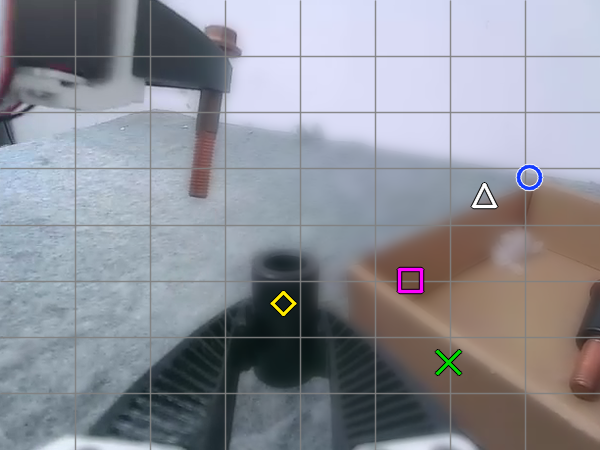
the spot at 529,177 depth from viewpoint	39.5 centimeters
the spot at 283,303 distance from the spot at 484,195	30.2 centimeters
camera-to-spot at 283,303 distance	10.9 centimeters
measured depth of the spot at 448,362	14.9 centimeters
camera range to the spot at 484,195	36.3 centimeters
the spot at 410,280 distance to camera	22.5 centimeters
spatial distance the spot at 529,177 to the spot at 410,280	23.8 centimeters
